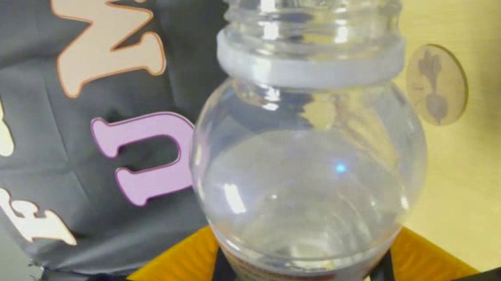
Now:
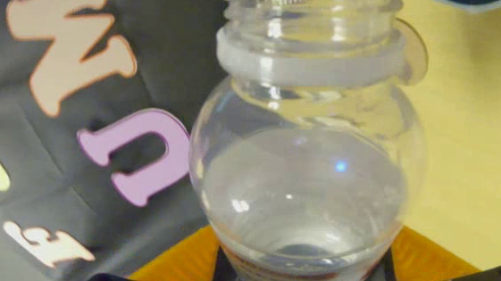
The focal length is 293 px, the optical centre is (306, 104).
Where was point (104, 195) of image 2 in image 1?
[104, 187]
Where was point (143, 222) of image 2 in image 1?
[139, 221]
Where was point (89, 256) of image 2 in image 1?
[71, 240]
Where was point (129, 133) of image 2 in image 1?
[143, 131]
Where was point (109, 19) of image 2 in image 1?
[148, 14]
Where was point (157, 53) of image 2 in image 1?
[189, 58]
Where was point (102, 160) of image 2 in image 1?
[110, 152]
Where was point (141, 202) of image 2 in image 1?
[140, 202]
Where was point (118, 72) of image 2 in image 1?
[145, 68]
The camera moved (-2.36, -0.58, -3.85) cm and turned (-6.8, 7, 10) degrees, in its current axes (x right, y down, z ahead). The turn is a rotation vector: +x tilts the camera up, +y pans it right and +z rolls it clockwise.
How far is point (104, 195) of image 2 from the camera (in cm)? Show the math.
In image 1: (104, 187)
Lens distortion: too large to triangulate
Depth by eye ~ 69.4 cm
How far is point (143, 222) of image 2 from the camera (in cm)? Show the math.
In image 1: (139, 221)
Lens distortion: too large to triangulate
Depth by eye ~ 76.8 cm
